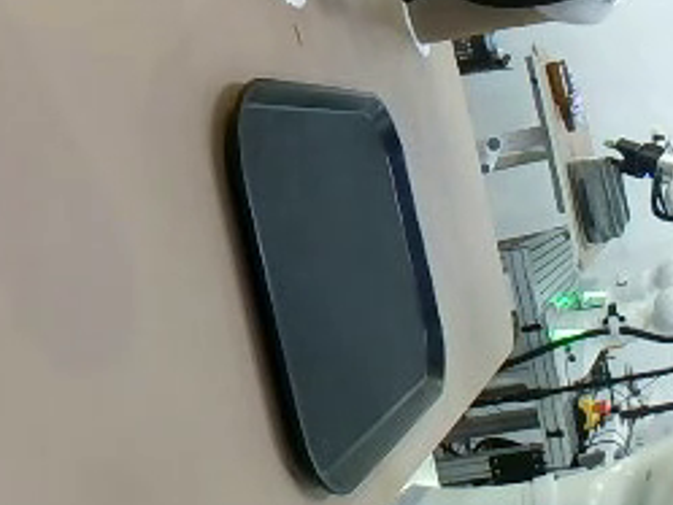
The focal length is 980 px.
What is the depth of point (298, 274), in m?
0.624
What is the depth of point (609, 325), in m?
2.367
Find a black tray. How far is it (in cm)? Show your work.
Location: (312, 149)
Edge pixels: (298, 85), (382, 457)
Size in the image = sqrt((382 - 298)^2 + (457 - 85)^2) = 381 px
True size ≈ 26.7 cm
Distance from the camera = focal length * true size / size in the image = 980 * 26.7 / 381 = 68.7 cm
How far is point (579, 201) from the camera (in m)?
2.189
